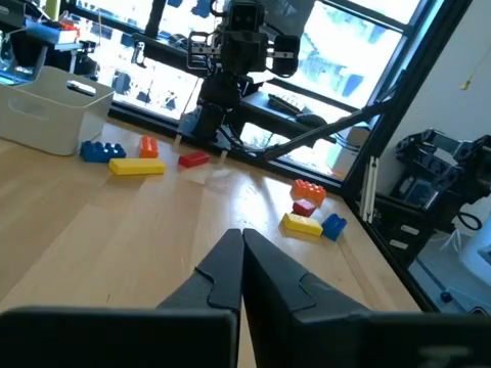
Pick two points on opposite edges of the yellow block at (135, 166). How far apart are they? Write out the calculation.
Real size ≈ 9.3 cm
Edge pixels: (109, 166), (165, 166)
Size in pixels = 165 - 109 = 56 px
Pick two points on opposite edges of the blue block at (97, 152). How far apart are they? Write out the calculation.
Real size ≈ 6.9 cm
Edge pixels: (80, 151), (125, 154)
Size in pixels = √((125 - 80)² + (154 - 151)²) = 45 px
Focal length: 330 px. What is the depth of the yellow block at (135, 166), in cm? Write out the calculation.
Depth = focal length · real size / size in pixels = 330 · 9.3 / 56 = 54.8 cm
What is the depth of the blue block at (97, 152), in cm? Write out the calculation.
Depth = focal length · real size / size in pixels = 330 · 6.9 / 45 = 50.6 cm
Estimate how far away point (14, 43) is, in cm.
193.6
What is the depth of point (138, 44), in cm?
120.4
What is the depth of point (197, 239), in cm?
42.4
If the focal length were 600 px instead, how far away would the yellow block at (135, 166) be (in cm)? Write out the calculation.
Depth = focal length · real size / size in pixels = 600 · 9.3 / 56 = 99.6 cm
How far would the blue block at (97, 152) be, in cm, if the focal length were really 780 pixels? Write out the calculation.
Depth = focal length · real size / size in pixels = 780 · 6.9 / 45 = 119.6 cm
